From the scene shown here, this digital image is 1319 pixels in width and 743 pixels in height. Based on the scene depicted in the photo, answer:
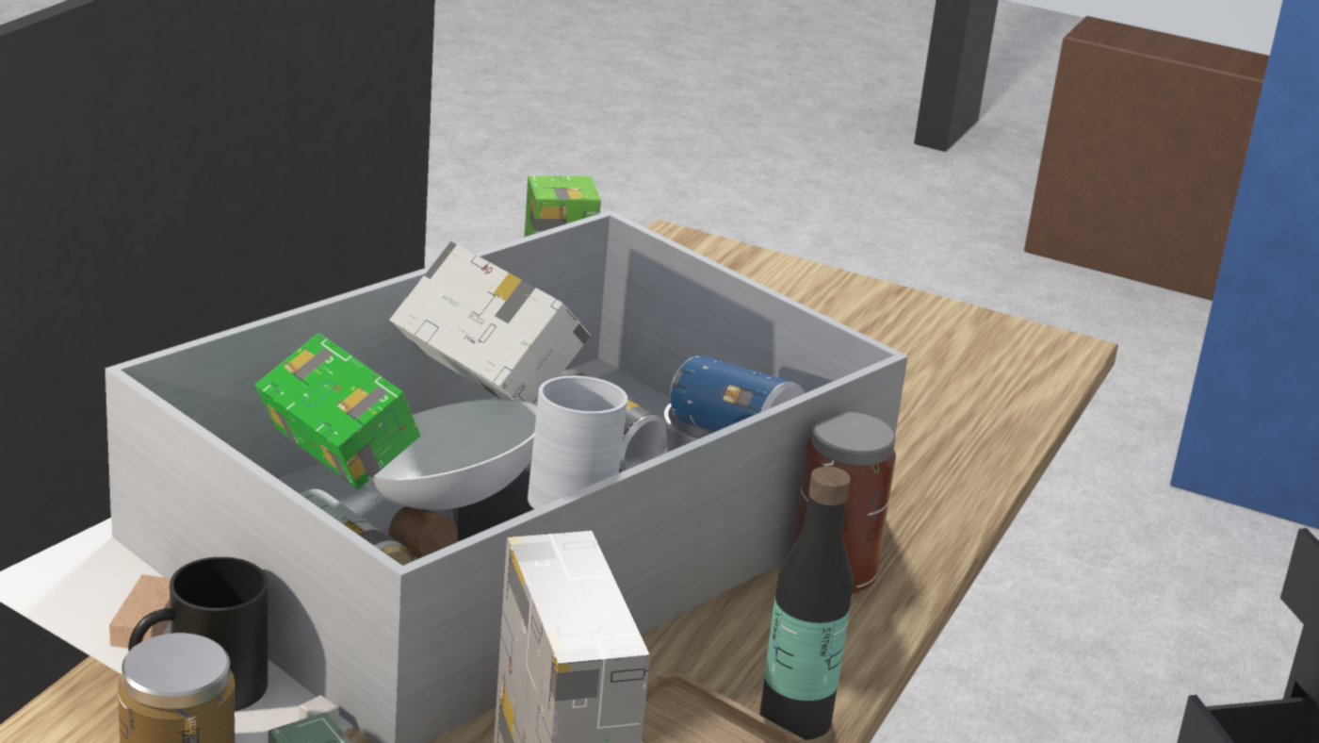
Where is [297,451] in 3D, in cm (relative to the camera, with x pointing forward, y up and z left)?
(198.6, -7.5, 34.2)

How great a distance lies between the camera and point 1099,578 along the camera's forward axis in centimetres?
342.6

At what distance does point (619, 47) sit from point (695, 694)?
3961mm

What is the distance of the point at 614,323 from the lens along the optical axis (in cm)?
222.0

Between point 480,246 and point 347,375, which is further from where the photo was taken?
point 480,246

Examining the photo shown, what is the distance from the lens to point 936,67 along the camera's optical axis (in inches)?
196.35

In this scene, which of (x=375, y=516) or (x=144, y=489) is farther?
(x=375, y=516)

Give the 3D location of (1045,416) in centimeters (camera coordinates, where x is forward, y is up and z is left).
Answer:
(223.5, -4.8, -41.0)

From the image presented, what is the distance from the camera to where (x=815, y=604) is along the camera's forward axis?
1640 mm

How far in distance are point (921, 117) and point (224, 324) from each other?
9.649ft

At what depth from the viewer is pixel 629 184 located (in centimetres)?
471.8

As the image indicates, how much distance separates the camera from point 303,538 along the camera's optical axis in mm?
1641

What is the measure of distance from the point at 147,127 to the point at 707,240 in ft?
2.346

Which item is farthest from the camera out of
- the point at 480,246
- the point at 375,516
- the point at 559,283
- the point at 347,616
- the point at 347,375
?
the point at 480,246

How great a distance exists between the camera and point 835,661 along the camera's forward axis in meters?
1.677

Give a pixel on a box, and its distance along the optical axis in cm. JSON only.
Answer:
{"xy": [338, 410], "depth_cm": 176.5}

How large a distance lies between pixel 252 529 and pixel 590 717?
1.293 feet

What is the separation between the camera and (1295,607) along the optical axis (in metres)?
2.656
